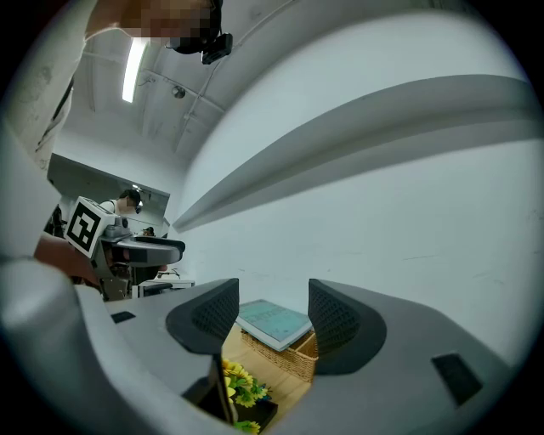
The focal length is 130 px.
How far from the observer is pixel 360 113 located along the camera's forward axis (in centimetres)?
29.8

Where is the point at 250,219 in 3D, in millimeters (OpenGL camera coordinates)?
(-118, -30, -726)

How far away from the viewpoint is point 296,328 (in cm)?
28.4

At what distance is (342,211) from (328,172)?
166 millimetres

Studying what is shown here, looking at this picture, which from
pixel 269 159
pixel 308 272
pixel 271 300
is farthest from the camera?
pixel 269 159

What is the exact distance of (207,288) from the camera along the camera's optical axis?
0.071 m

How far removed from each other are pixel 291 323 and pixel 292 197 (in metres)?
0.468

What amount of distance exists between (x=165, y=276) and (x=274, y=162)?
1456 mm

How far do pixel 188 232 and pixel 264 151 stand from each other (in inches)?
69.72

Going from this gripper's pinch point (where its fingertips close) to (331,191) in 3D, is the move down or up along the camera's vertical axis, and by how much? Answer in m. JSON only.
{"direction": "up", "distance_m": 0.136}

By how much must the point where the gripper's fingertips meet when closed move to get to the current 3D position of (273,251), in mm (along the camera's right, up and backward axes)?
(17, -112, -445)

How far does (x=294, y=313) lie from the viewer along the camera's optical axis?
38.3cm

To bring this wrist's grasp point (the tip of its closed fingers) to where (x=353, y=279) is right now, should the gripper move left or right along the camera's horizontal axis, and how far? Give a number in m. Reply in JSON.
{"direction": "right", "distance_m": 0.249}

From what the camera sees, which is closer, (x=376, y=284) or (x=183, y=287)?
(x=376, y=284)

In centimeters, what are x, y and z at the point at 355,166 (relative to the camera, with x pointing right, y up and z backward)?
(29.8, 16.7, -38.9)

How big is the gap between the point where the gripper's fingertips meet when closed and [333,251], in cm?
35.2

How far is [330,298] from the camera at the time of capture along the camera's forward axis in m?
0.071

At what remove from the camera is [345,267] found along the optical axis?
0.343 metres

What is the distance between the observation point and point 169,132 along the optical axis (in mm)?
2237

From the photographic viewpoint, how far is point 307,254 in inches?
17.40

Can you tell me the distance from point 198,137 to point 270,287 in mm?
3048

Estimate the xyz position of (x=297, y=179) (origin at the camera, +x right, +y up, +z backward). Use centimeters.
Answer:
(11.7, 15.7, -56.1)

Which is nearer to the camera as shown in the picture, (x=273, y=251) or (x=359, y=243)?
(x=359, y=243)

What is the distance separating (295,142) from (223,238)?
0.776 m

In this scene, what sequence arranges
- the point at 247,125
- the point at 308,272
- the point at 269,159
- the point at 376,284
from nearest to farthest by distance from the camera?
the point at 376,284 < the point at 308,272 < the point at 269,159 < the point at 247,125

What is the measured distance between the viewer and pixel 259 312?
383mm

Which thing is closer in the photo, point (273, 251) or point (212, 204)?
point (273, 251)
